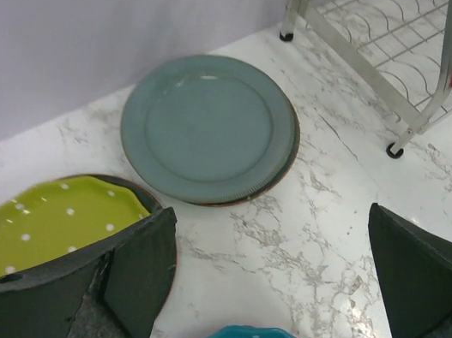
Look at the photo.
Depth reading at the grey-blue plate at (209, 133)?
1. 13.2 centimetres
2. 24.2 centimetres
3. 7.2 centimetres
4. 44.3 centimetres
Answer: 4
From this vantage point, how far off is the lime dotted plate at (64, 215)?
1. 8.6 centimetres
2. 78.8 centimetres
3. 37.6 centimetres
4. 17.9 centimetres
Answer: 3
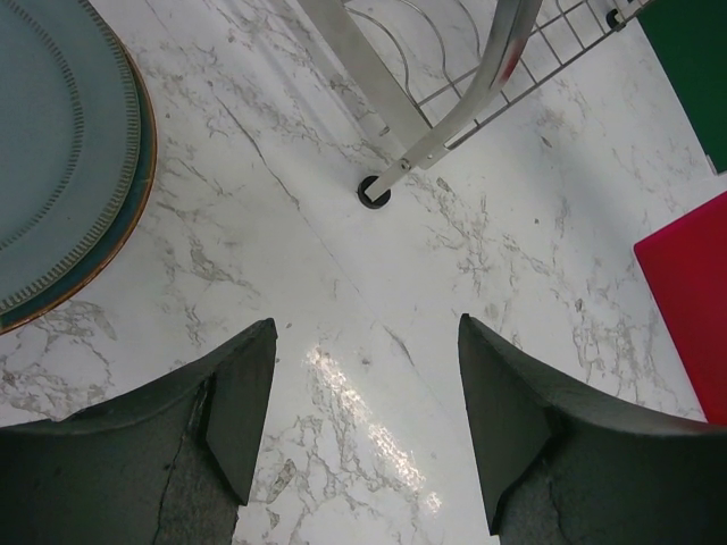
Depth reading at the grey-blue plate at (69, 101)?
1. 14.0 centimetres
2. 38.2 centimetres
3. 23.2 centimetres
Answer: 3
